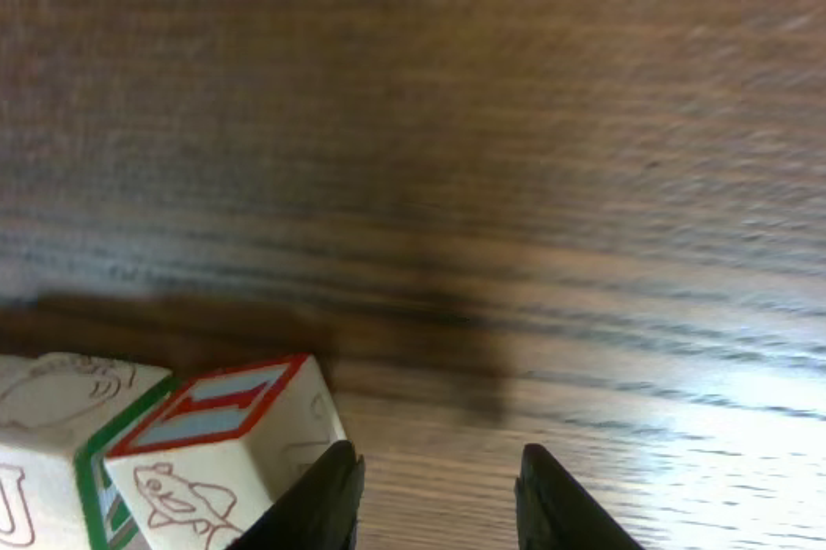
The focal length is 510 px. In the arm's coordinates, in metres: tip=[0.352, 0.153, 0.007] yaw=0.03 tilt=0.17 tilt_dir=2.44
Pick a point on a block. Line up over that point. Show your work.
Block: at (228, 442)
Going straight down, the gripper lands at: (444, 421)
Error right in the picture: about -0.033 m
Error up in the picture: about 0.011 m, after correcting for the viewing angle (in raw pixels, the point is below the landing spot)
Picture right, in the arm's axes = (cos(yaw), sin(yaw)) = (cos(0.03), sin(0.03)) = (1.000, 0.030)
Picture up, in the arm's axes = (-sin(yaw), cos(yaw)) = (-0.030, 1.000)
Move = error right * picture right + error up * picture up = -0.033 * (1.000, 0.030) + 0.011 * (-0.030, 1.000) = (-0.033, 0.010) m
Goal = tip + move = (0.352, 0.153) + (-0.033, 0.010) = (0.319, 0.163) m
Distance to move = sqrt((-0.033)^2 + 0.010^2) = 0.034 m
Lined up to begin with (within 0.02 m)? 0.034 >= 0.02, so no
